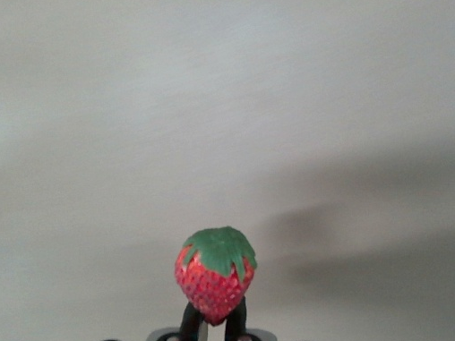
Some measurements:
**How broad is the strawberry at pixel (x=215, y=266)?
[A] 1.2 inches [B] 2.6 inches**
A

